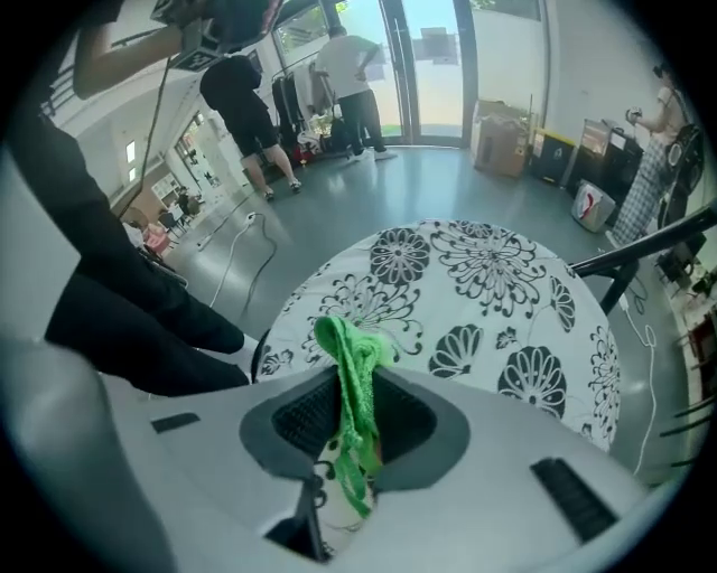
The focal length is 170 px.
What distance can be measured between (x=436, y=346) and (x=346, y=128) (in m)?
2.377

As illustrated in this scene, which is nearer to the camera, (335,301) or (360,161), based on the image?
(335,301)

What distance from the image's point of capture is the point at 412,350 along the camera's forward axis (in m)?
0.144

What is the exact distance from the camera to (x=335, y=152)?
6.620 feet

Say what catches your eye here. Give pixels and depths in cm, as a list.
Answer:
- round floral-fabric chair seat (494,279): 16.3 cm

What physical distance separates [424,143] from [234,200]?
2.848 meters

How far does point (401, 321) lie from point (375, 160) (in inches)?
85.21

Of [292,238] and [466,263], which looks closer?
[466,263]

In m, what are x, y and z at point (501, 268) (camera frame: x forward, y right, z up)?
(0.166, 0.171, 0.019)

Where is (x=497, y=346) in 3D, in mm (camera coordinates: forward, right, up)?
(127, 132, -59)

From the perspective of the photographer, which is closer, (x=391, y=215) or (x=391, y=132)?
(x=391, y=215)

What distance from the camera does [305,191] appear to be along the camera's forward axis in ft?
4.963

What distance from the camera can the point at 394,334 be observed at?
155 mm

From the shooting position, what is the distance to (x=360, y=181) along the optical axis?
1.405 meters

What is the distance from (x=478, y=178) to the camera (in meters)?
1.142

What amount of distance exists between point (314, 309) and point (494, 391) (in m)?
0.193

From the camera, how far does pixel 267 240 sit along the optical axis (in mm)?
1110

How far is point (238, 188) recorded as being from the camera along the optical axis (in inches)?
104.08
